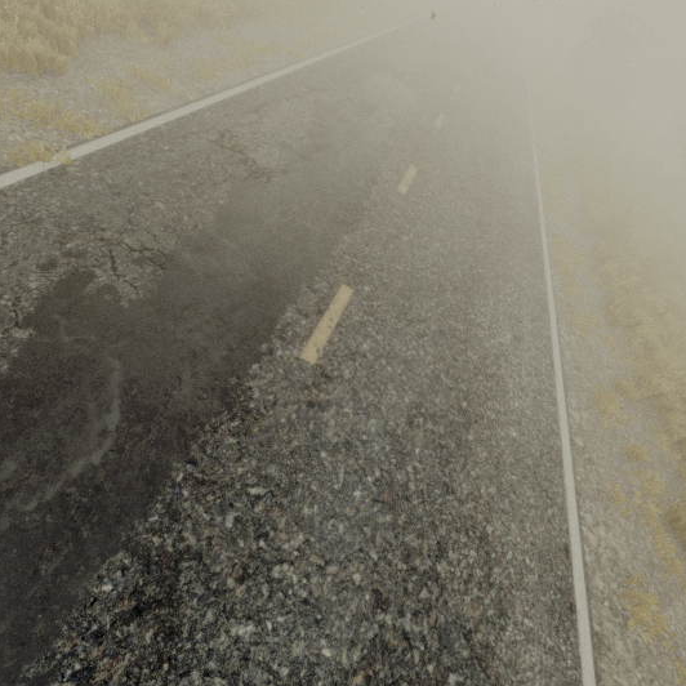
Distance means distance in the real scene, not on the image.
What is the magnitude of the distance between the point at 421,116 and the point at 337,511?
1138 centimetres

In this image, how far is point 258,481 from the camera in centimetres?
331

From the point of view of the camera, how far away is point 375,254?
20.5 ft

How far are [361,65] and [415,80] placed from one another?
237 centimetres

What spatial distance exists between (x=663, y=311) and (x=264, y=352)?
33.8 ft

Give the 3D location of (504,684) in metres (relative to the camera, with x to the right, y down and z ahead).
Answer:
(1.29, 2.75, 3.28)

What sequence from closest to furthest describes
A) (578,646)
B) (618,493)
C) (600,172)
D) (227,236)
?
1. (578,646)
2. (227,236)
3. (618,493)
4. (600,172)

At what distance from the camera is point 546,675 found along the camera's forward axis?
3508 millimetres

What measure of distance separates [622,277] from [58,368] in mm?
12818

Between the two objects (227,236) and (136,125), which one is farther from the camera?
(136,125)

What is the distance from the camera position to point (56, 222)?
4086 millimetres

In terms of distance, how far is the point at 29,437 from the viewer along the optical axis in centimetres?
277

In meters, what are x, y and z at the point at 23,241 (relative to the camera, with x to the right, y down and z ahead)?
(-3.00, -0.94, 3.78)

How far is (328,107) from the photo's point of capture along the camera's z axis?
30.1 feet

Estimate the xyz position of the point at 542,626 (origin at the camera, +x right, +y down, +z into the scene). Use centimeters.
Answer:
(182, 261, 378)

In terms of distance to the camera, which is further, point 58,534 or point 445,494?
point 445,494

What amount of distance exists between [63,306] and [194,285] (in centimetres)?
120

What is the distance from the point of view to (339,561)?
322 centimetres

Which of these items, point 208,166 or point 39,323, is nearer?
point 39,323

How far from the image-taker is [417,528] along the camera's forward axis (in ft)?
12.3

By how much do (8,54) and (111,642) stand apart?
7165 mm

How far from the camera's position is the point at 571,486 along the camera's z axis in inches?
205

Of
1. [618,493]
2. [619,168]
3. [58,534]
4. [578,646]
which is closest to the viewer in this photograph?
[58,534]
